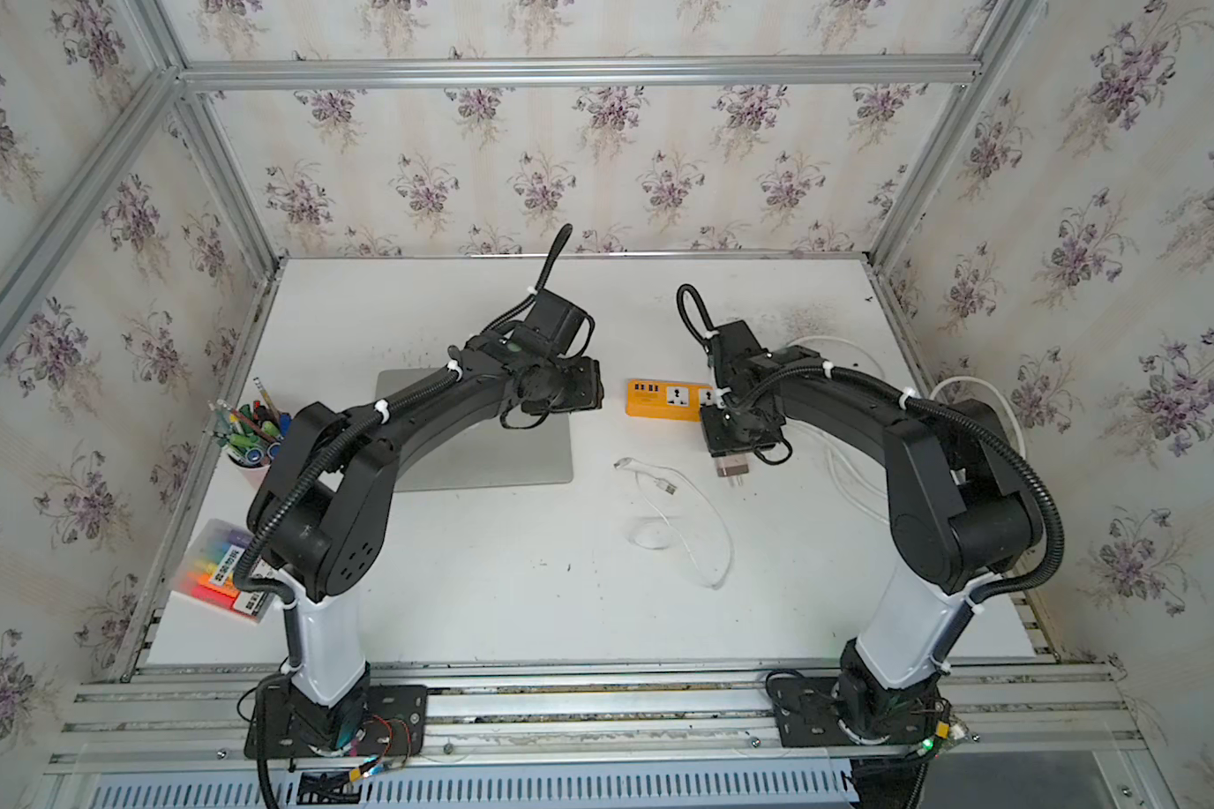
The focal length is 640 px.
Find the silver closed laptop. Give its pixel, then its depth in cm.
(541, 455), 95.7 cm
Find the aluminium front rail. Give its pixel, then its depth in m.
(481, 715), 0.754 m
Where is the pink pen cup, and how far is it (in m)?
(251, 434), 0.868 m
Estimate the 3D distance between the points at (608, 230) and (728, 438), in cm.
51.3
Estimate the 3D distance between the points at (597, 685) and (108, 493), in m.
0.66
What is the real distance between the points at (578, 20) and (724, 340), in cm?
51.6
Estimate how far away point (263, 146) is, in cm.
106.0
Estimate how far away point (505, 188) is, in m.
1.15
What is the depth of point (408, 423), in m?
0.53
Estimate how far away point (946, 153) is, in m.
1.05
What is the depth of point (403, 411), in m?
0.54
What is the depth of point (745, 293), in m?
1.18
